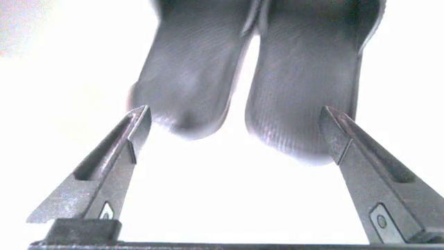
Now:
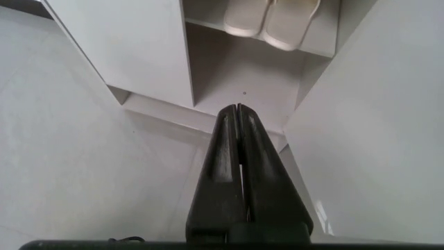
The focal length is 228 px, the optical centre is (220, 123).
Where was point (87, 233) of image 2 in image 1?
out of view
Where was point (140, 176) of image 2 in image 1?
out of view
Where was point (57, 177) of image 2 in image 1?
out of view
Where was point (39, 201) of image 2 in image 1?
out of view
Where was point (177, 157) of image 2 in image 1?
out of view
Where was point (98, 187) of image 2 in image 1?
out of view
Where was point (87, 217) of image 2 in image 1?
out of view
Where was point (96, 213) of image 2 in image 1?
out of view
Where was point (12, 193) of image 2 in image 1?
out of view
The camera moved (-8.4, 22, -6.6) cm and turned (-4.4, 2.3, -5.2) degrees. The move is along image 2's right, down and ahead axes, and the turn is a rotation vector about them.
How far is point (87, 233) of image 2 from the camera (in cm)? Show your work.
Same point in image 1: out of view, so can't triangulate
Estimated depth ~ 70.2 cm
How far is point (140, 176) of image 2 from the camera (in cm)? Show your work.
Same point in image 1: out of view, so can't triangulate
Estimated depth ~ 75.4 cm
